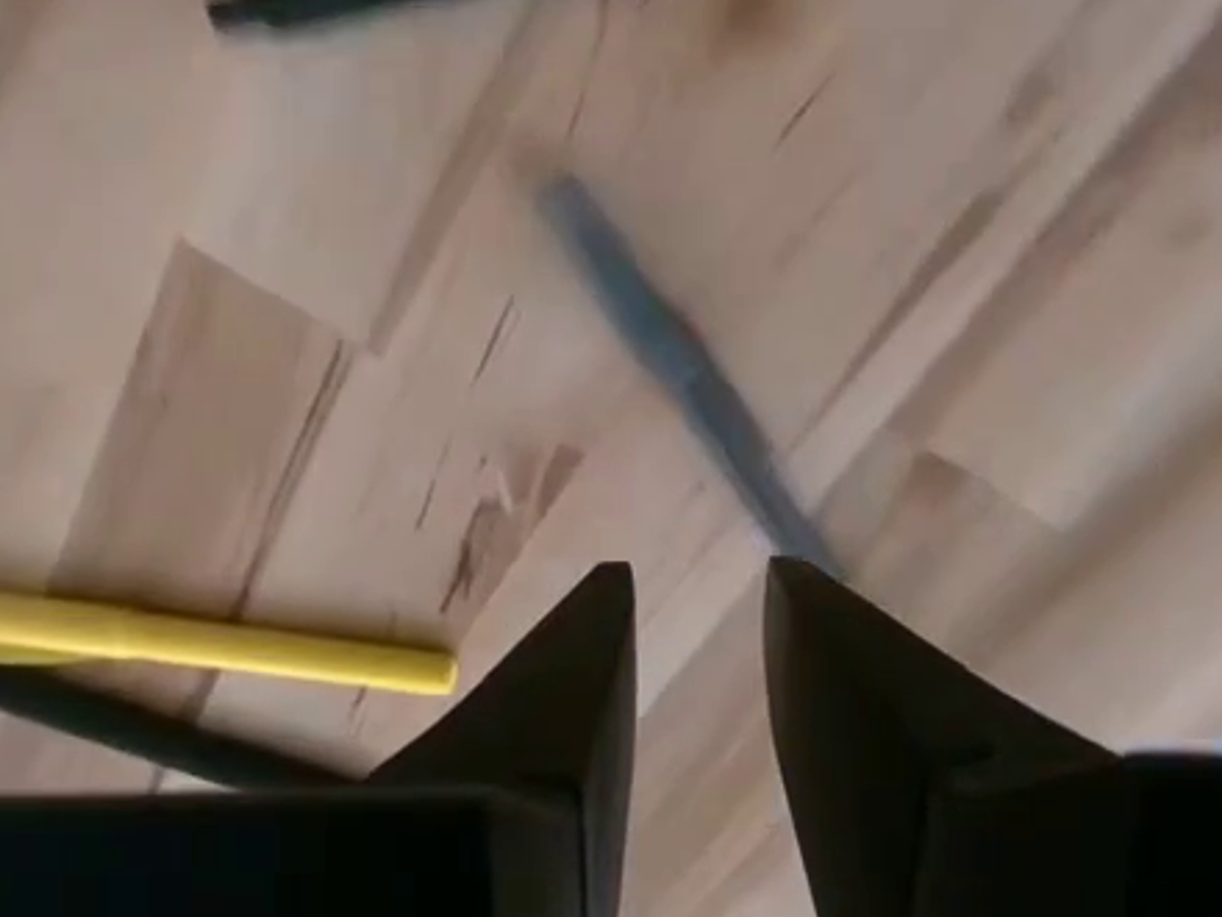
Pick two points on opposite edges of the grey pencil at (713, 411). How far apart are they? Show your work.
Physical size ≈ 9.5 cm
Edges: (549, 182), (828, 570)
Size in the image = √((828 - 549)² + (570 - 182)²) = 478 px
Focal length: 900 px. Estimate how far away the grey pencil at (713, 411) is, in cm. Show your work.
Depth = focal length · physical size / size in the image = 900 · 9.5 / 478 = 17.9 cm
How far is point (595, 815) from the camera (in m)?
0.063
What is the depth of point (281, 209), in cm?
16.7
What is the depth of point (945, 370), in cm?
16.7
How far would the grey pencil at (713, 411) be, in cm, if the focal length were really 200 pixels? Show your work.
Depth = focal length · physical size / size in the image = 200 · 9.5 / 478 = 4.0 cm
